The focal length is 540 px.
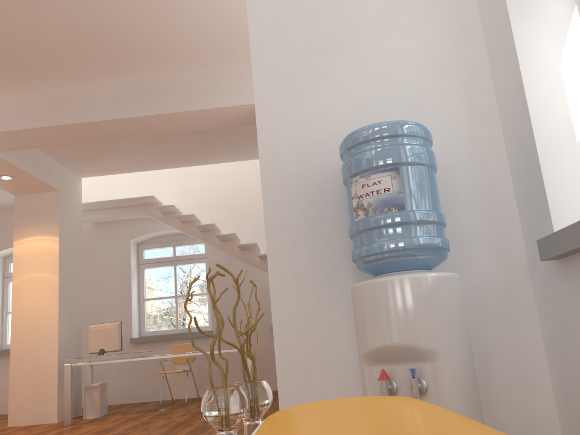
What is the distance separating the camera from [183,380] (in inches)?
335

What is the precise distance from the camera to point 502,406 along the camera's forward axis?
2.19 metres

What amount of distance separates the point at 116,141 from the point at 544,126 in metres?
5.72

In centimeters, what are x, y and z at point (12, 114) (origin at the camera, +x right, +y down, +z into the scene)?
(-277, -103, 534)

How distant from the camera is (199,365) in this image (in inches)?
336

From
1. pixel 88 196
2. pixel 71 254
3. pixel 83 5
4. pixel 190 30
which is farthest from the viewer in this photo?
pixel 88 196

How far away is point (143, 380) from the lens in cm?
854

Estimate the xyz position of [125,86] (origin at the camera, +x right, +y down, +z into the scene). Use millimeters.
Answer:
(-1636, -1305, 5331)

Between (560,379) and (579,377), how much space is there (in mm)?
165

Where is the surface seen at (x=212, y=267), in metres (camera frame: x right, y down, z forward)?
(-1.29, 0.84, 8.88)

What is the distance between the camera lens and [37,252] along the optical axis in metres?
7.12

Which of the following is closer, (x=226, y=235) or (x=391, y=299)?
(x=391, y=299)

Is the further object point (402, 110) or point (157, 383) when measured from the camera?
point (157, 383)

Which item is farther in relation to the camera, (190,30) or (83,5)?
(190,30)

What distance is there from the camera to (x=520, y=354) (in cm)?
223

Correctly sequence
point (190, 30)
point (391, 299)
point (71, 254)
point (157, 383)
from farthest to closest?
point (157, 383) → point (71, 254) → point (190, 30) → point (391, 299)

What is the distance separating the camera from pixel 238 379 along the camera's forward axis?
8.46 meters

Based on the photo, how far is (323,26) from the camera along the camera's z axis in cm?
262

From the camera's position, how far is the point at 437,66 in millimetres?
2538

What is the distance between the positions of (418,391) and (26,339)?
6419 mm

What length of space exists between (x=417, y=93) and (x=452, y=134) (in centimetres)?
25

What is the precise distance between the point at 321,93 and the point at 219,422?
5.03 feet

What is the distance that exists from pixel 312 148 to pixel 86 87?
12.2ft
